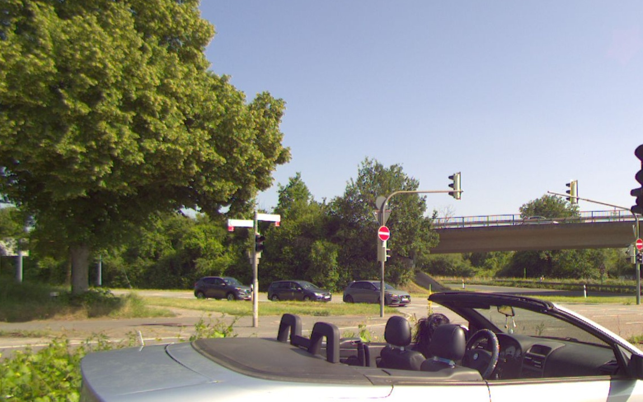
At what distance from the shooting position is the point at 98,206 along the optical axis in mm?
22036

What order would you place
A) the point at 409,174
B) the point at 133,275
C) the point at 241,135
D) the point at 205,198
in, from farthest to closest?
the point at 133,275, the point at 409,174, the point at 205,198, the point at 241,135

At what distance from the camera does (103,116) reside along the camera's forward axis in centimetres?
1798

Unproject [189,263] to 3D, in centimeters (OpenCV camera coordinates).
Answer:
(-1307, 615, 5768)

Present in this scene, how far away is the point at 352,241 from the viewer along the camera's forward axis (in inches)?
1919

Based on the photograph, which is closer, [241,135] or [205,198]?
[241,135]

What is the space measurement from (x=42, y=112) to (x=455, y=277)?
6628cm

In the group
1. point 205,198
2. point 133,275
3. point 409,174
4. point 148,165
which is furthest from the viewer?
point 133,275

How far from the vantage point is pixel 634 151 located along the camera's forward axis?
8.28m

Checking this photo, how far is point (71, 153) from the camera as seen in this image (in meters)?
17.6

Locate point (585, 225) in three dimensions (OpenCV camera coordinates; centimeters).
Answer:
(2604, 219, 5150)

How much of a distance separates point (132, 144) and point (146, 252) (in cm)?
4709

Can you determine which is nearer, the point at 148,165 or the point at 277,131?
the point at 148,165

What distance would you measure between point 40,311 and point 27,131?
6.10m

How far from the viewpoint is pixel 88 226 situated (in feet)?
75.5

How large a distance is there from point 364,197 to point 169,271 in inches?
837

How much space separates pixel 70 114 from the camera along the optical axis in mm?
18545

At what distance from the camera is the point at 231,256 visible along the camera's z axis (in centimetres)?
5356

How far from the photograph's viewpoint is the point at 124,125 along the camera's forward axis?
62.1 ft

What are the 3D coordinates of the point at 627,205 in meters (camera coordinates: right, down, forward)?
(5.07, 0.05, 8.59)

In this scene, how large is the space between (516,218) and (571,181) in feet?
92.4

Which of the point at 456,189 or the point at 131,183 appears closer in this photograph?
the point at 131,183

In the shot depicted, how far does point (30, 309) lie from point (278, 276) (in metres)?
31.6
